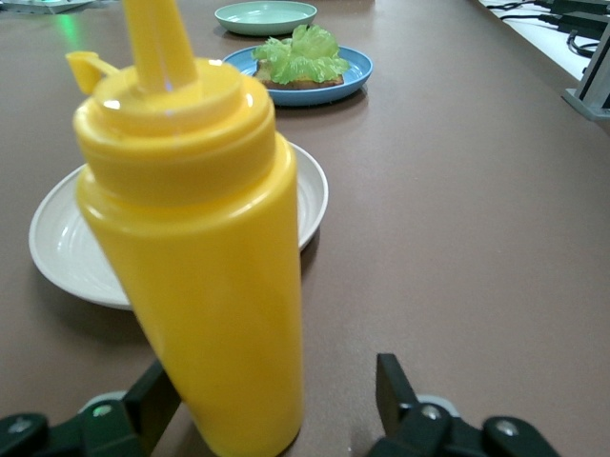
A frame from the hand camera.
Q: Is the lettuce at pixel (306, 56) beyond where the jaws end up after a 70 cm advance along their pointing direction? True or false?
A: false
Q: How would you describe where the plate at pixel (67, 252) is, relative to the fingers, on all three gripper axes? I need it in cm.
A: 13.9 cm to the left; 3.8 cm up; 7.1 cm forward
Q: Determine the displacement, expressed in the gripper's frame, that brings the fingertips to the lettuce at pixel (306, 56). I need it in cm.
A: 1.3 cm to the right; 24.2 cm up; 32.9 cm forward
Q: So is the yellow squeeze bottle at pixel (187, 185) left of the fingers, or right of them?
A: left
